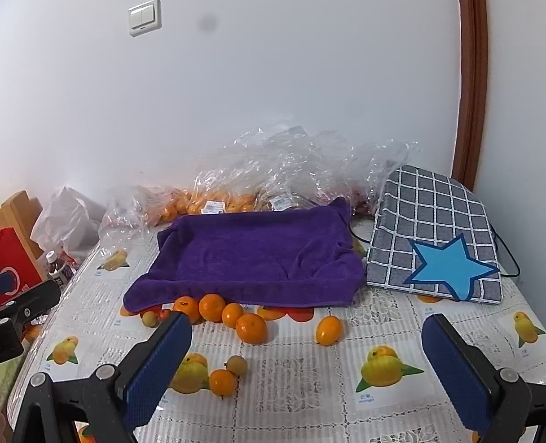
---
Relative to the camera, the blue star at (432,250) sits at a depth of 420 mm.
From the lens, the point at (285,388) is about 282 mm away.
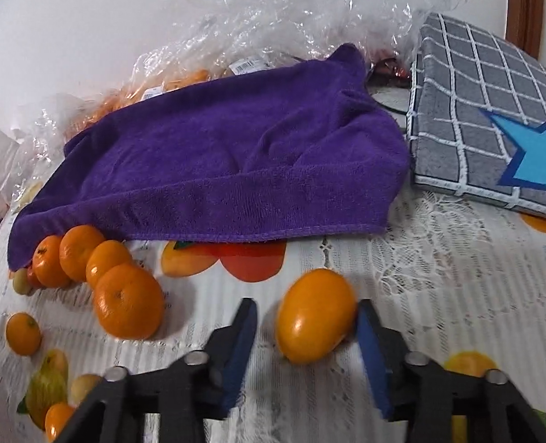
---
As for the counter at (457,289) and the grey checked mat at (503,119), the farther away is the grey checked mat.
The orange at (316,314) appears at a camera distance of 101 mm.
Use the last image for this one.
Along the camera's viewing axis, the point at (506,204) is 133 mm out.
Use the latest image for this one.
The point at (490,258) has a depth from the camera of 120 mm.
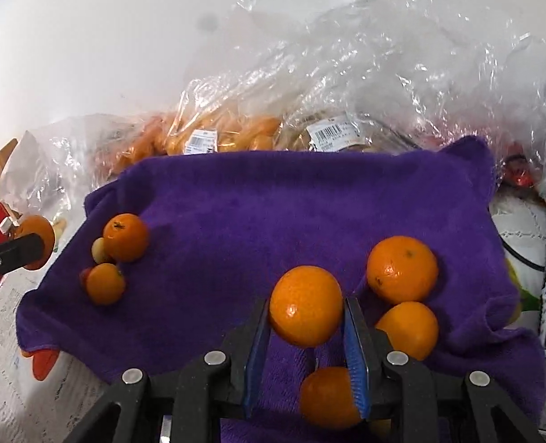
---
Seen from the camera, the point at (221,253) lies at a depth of 206 mm.
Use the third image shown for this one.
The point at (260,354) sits 85 mm from the camera.
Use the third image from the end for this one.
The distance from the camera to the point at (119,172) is 721 mm.
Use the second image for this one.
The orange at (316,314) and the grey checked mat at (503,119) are 239 mm apart.
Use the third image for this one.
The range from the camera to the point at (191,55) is 350 mm.
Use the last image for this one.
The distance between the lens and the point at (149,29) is 333 mm.
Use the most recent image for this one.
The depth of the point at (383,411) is 57 mm.
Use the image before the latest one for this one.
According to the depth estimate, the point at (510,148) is 148 mm from the camera.
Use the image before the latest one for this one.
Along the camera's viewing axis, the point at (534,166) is 131 mm out.
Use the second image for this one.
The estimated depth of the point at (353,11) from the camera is 239 mm.
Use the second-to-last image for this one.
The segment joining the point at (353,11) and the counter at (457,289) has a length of 306 mm.
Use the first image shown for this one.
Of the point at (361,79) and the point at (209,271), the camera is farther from the point at (361,79).
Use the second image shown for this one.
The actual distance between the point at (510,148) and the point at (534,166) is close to 25 mm.
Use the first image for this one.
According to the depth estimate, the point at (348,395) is 260 mm from the camera.
